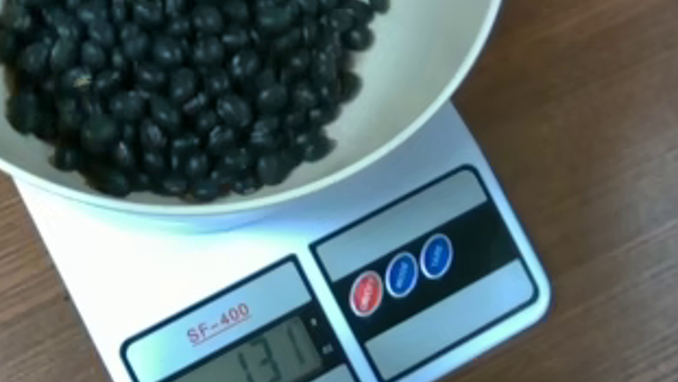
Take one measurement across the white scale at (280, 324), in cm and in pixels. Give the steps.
Actual span ≈ 15.1 cm
Edge pixels: (101, 353), (481, 157)
Span in the image = √((481 - 101)² + (353 - 157)²) = 428 px
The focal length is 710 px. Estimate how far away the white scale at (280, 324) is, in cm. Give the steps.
Depth = focal length × actual span / span in the image = 710 × 15.1 / 428 = 25.0 cm
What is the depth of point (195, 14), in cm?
22.2
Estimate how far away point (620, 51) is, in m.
0.29
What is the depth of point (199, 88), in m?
0.22
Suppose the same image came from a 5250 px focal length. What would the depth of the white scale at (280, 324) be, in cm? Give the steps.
Depth = focal length × actual span / span in the image = 5250 × 15.1 / 428 = 185.2 cm
